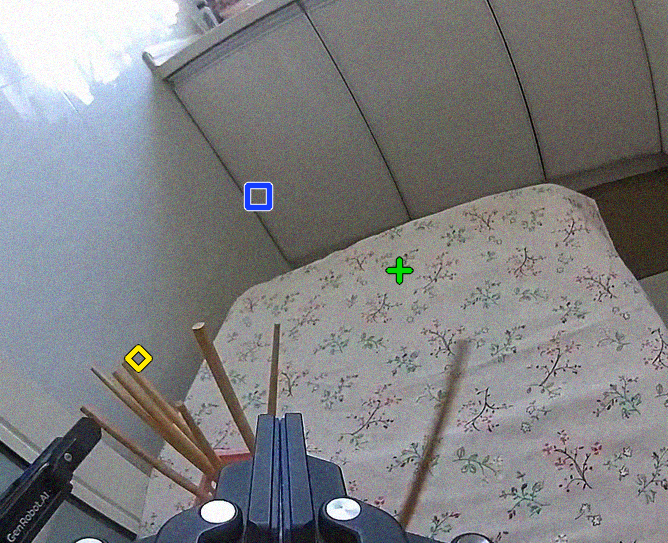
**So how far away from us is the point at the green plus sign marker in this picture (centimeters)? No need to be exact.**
60

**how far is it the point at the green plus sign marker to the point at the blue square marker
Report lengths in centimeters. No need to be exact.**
69

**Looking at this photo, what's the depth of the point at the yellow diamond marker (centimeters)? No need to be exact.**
66

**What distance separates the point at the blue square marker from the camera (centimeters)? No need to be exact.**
118

